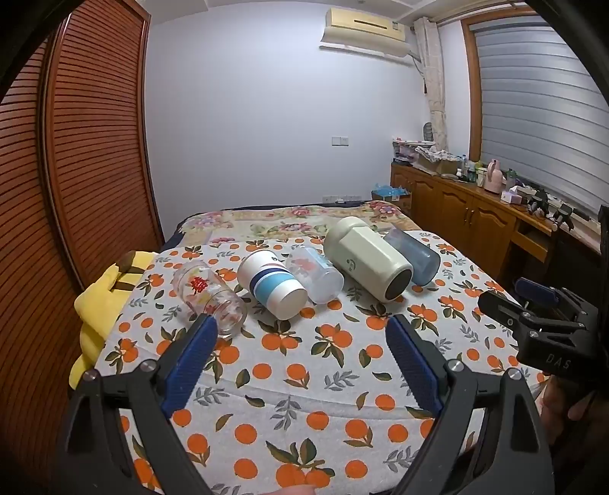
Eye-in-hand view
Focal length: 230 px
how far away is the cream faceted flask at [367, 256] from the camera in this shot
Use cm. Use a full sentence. The cream faceted flask at [367, 256] has a depth from the camera of 31.8 centimetres.
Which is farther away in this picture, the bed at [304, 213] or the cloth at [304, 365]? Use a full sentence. Of the bed at [304, 213] and the cloth at [304, 365], the one with the larger depth is the bed.
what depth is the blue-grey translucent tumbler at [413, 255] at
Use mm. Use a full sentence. The range from the camera to the blue-grey translucent tumbler at [413, 255] is 347 millimetres.
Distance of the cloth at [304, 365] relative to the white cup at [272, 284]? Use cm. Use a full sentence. Going straight from the white cup at [272, 284] to the cloth at [304, 365] covers 10.5 centimetres.
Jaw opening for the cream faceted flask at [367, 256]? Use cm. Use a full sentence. Width-wise, the cream faceted flask at [367, 256] comes in at 7.4 centimetres.
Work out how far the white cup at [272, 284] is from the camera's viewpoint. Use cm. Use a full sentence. The distance between the lens and the white cup at [272, 284] is 28.3 centimetres.
